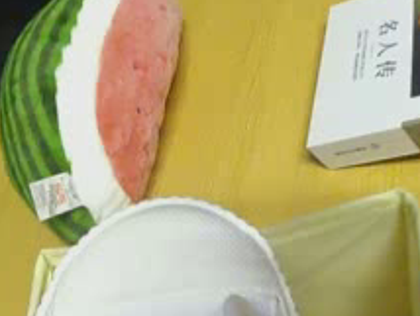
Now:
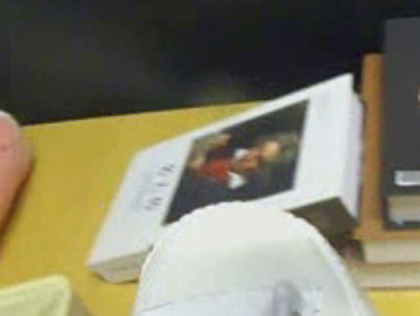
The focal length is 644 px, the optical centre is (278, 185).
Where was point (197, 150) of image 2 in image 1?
out of view
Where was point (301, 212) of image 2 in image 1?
out of view
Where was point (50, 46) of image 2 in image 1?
out of view
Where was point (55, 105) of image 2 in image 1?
out of view
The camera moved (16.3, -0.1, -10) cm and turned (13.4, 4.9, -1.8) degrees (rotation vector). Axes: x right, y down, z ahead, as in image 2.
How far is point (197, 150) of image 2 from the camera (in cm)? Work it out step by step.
Same point in image 1: out of view, so can't triangulate
Estimated depth ≈ 62.5 cm
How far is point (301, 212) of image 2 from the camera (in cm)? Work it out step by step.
Same point in image 1: out of view, so can't triangulate
Estimated depth ≈ 48.9 cm
